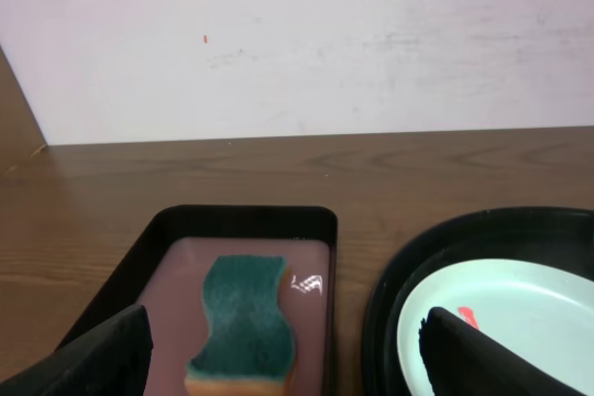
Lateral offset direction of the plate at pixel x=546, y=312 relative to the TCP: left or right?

From what I can see, right.

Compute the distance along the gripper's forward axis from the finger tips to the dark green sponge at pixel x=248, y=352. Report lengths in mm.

99 mm more.

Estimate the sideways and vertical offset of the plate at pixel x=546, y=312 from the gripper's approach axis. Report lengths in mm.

Go 200 mm right and 126 mm down.

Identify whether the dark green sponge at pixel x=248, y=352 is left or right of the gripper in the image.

Confirmed: left.

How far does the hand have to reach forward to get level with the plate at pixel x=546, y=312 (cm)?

Estimated 13.5 cm.

